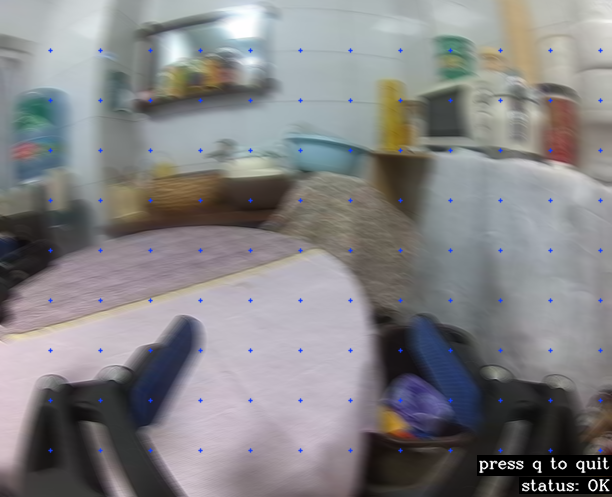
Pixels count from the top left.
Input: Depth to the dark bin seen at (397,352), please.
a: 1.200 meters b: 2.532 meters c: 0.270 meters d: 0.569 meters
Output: d
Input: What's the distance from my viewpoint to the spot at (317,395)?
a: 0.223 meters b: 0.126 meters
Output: a
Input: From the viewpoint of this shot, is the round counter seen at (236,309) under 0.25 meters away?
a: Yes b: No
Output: b
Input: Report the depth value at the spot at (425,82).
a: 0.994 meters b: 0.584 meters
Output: a
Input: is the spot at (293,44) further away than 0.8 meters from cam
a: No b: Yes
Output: b
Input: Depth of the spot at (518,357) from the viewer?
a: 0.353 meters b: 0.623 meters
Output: a
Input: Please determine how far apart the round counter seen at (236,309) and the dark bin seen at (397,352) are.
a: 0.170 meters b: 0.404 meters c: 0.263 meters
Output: b
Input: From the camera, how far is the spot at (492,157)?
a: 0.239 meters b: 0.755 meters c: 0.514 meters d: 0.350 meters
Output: c
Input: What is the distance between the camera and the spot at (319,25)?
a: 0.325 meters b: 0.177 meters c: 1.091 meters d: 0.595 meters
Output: c
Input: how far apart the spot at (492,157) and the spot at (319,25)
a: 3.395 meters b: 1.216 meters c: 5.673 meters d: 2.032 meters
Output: b
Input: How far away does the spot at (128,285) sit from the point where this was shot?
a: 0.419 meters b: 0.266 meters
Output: a
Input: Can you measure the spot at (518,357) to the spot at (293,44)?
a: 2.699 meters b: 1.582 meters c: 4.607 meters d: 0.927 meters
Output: b
